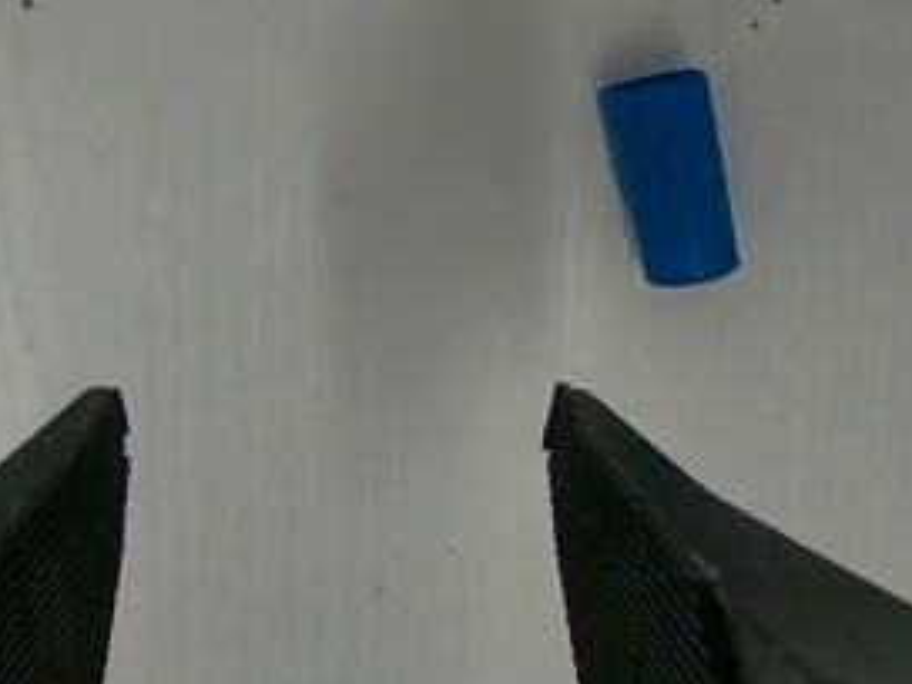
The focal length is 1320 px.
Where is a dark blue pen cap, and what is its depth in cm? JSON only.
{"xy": [658, 119], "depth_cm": 19.7}
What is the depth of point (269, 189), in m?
0.21
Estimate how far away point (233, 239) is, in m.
0.21
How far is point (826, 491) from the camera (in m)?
0.22
